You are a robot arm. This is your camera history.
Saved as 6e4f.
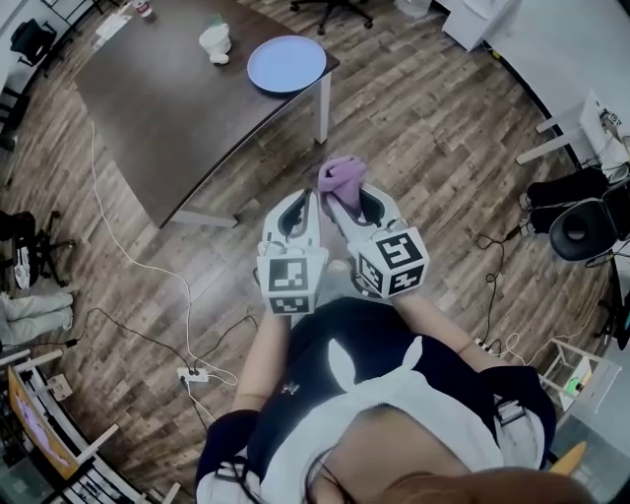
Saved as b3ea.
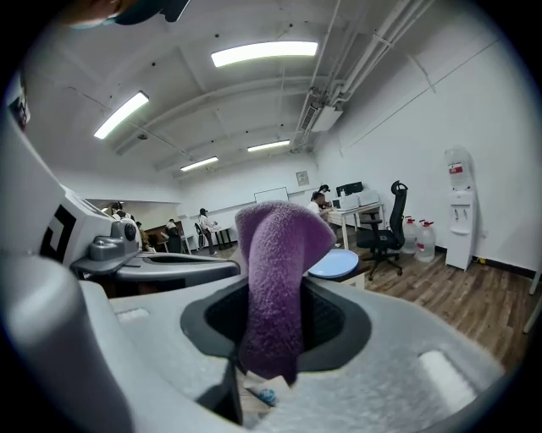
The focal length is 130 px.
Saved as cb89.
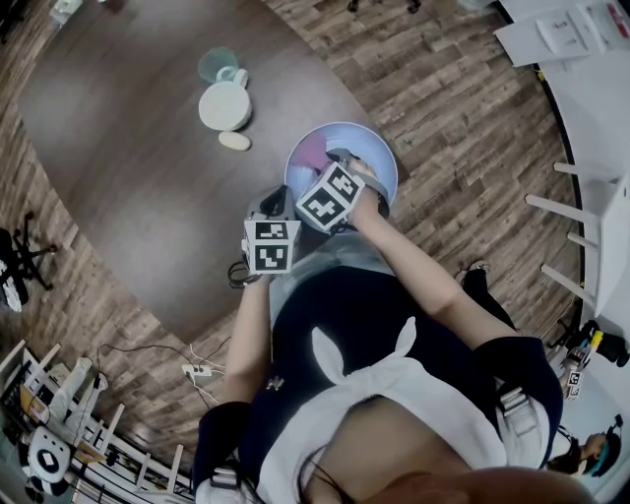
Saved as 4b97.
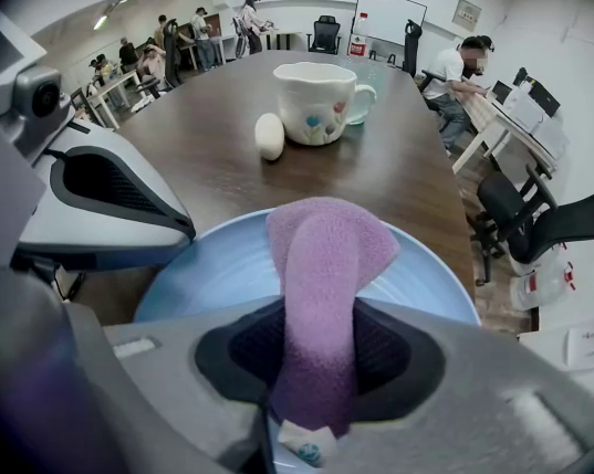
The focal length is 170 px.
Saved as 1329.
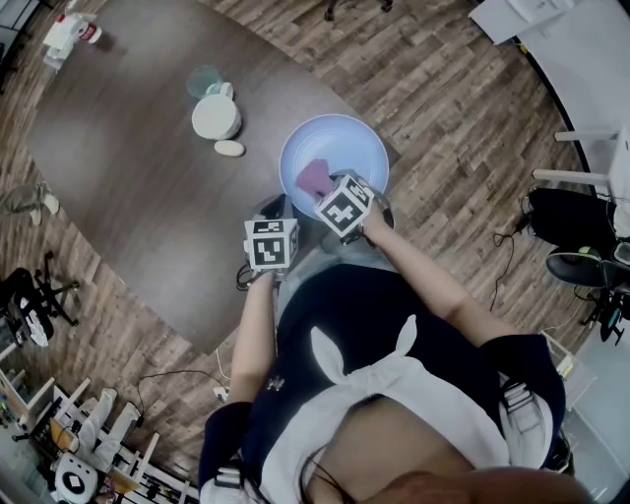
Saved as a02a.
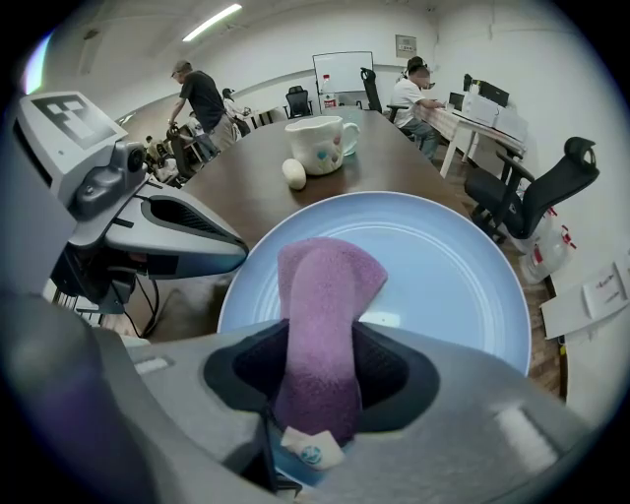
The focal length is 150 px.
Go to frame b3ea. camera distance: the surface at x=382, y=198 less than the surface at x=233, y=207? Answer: yes
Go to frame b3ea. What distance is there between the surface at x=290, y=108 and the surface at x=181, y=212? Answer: Close to 5.61 m.
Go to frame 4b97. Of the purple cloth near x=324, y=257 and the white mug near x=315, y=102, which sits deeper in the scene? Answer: The white mug is the farther one.
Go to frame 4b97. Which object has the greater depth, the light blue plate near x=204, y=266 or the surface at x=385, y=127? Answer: Looks like the surface at x=385, y=127.
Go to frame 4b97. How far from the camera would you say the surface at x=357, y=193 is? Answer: Maybe 0.17 m.
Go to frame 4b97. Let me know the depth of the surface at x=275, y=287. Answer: Around 0.13 m.
